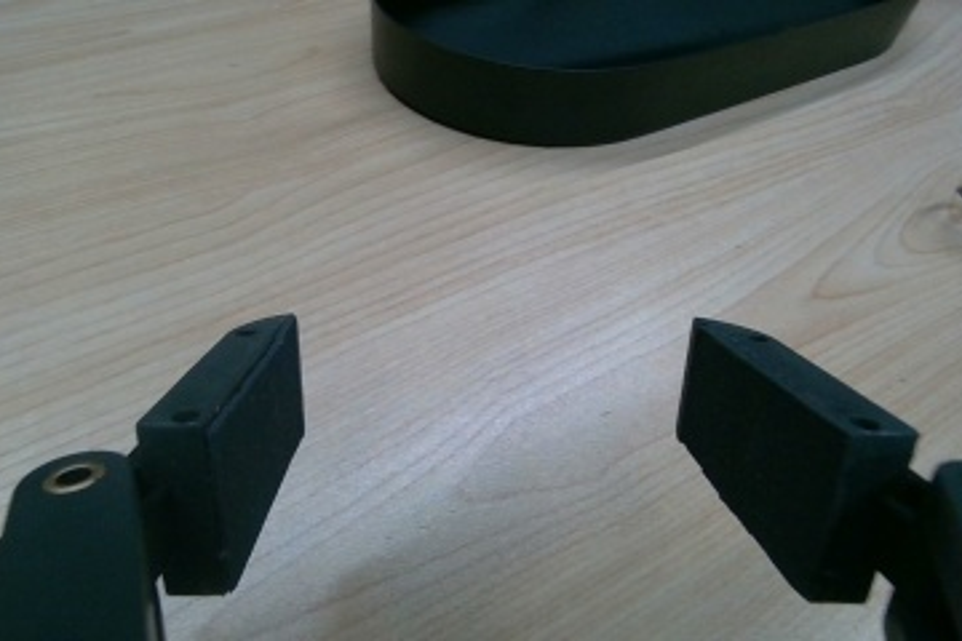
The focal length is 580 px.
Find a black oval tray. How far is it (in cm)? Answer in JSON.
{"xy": [535, 73], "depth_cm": 20.3}
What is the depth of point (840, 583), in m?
0.069
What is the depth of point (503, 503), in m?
0.132
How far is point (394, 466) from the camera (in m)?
0.137
